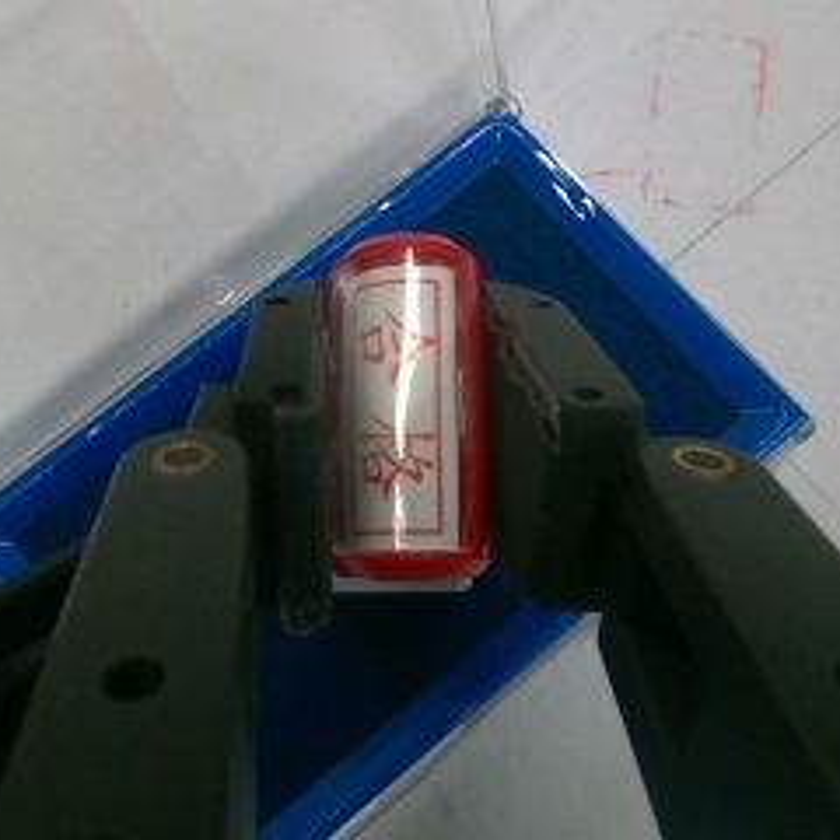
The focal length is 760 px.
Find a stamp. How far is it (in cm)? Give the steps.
Location: (404, 421)
Edges: (404, 235), (409, 582)
Span in pixels = √((409 - 404)² + (582 - 235)²) = 347 px
Actual span ≈ 4.7 cm
Distance from the camera = focal length × actual span / span in pixels = 760 × 4.7 / 347 = 10.3 cm
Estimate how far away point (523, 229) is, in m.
0.146
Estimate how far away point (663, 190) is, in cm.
16.2
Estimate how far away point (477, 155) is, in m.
0.147
